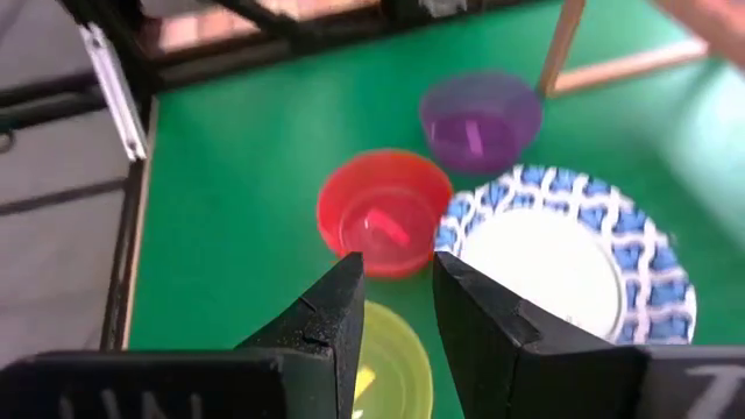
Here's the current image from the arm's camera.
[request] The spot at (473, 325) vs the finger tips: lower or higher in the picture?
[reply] lower
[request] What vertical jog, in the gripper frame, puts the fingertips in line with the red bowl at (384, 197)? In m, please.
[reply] 0.065 meters down
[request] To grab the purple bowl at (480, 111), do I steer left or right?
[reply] right
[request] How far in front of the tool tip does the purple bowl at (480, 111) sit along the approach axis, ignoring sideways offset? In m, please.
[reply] 0.336 meters
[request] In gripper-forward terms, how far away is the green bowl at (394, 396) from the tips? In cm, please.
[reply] 12.1 centimeters
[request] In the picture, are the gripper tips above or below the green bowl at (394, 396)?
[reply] above
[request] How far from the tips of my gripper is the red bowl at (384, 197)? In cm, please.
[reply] 26.8 centimeters
